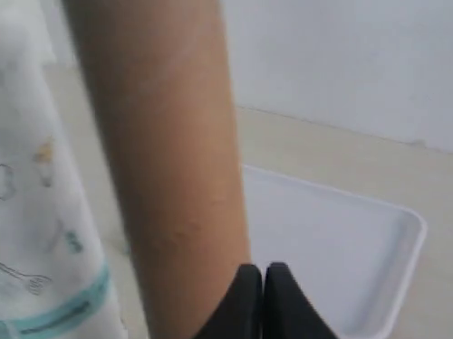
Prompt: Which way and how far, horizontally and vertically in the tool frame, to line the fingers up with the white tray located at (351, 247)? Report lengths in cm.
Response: Aligning the claw with the white tray located at (351, 247) in the gripper frame takes 8.6 centimeters right and 14.8 centimeters down.

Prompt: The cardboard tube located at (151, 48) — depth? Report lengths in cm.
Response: 12.6 centimeters from the camera.

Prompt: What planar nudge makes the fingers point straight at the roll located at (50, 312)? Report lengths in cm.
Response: The move is 12.9 centimeters left and 10.0 centimeters down.

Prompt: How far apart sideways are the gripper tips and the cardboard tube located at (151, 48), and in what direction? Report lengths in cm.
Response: 3.2 centimeters left, more or less.

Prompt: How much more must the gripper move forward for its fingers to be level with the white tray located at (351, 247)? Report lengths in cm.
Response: About 28.9 centimeters, forward only.

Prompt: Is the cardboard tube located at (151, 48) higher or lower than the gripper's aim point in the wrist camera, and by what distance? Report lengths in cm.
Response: Move 6.2 centimeters up.

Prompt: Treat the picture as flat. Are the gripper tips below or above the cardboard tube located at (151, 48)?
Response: The gripper tips appear below the cardboard tube located at (151, 48) in the picture.

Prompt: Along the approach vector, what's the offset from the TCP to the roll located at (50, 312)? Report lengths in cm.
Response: Around 12.7 centimeters forward.

